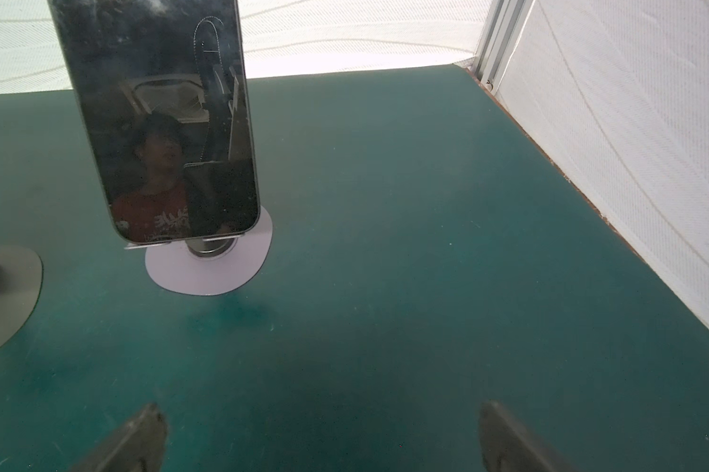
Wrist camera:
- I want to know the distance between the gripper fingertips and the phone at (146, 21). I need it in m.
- 0.155 m
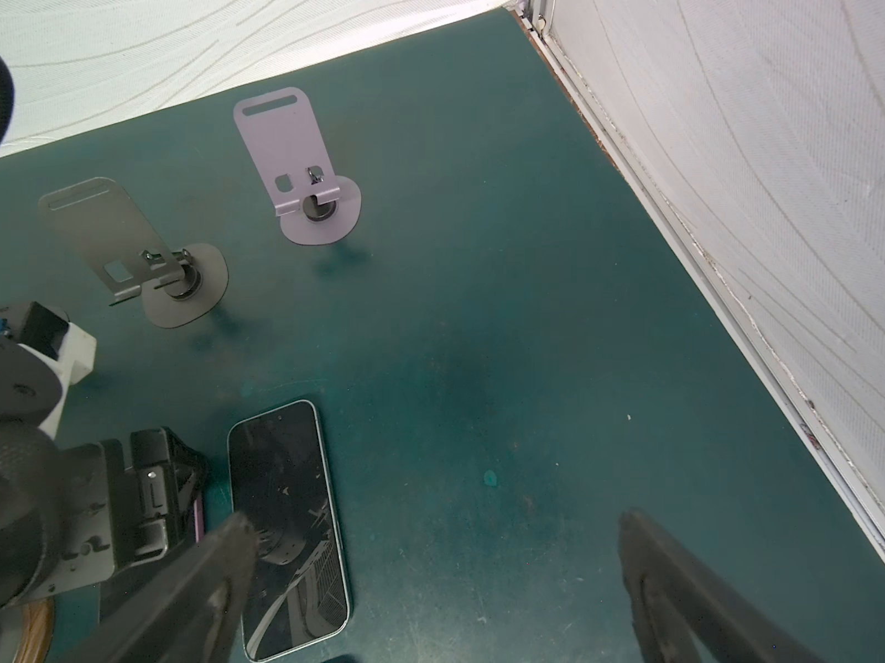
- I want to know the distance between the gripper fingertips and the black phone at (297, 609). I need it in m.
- 0.216 m
